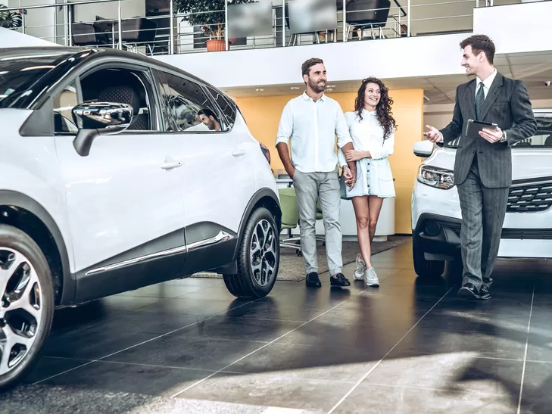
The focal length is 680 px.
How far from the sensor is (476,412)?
215 cm

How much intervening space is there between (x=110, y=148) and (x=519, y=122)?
2594mm

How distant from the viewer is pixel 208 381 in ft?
8.43

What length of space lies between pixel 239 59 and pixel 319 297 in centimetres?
747

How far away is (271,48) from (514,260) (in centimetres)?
578

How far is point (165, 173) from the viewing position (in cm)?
322

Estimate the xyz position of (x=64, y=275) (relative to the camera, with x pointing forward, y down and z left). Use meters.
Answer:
(2.66, 0.26, 0.81)

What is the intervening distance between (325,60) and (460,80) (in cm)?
214

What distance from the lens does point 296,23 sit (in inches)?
429

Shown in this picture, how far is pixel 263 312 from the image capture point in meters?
4.00

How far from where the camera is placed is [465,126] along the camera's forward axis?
4.25m

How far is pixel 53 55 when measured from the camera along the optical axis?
2.99 metres

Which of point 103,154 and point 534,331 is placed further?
point 534,331

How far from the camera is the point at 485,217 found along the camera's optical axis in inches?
170

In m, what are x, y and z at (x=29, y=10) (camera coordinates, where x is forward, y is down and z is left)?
(14.16, -4.01, 5.01)

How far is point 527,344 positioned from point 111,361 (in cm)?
184

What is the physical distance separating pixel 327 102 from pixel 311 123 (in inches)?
8.3

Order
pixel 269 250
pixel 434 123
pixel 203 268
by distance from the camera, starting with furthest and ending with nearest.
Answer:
pixel 434 123 > pixel 269 250 > pixel 203 268

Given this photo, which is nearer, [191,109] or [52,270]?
[52,270]

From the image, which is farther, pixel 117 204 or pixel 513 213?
pixel 513 213

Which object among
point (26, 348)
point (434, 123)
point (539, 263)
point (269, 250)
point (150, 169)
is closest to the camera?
point (26, 348)

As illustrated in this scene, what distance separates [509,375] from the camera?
256 cm

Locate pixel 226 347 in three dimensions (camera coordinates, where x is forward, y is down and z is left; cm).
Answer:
(313, 64, 22)
